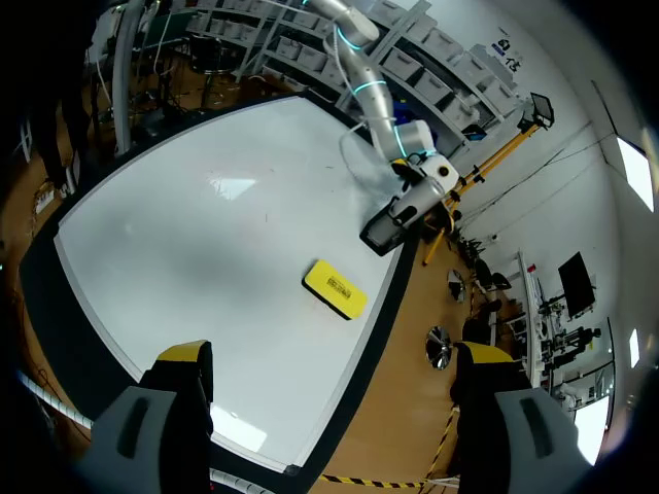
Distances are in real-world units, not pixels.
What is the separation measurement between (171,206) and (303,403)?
14.93 inches

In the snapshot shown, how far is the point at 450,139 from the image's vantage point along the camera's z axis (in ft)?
5.841

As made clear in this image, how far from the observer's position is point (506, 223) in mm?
2123

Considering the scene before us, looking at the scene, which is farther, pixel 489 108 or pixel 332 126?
pixel 489 108

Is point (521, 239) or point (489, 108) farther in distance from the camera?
point (521, 239)

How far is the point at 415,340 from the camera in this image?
4.755 ft

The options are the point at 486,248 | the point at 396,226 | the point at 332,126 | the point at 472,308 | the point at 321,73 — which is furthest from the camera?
the point at 486,248

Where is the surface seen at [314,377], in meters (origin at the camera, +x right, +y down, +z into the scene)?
(-0.031, 0.188, 0.288)

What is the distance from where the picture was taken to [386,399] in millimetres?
1117

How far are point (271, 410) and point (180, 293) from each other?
206 mm

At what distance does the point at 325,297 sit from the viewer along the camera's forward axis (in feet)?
1.104

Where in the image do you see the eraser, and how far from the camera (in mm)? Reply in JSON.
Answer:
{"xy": [335, 289], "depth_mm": 348}

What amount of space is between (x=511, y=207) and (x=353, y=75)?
8.514 feet

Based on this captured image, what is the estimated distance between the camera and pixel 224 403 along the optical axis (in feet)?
0.680

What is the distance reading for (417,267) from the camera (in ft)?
6.022

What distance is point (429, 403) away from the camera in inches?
48.62

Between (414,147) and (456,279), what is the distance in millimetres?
2032

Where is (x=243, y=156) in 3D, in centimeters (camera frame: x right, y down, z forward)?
(-19.9, -20.7, 41.0)
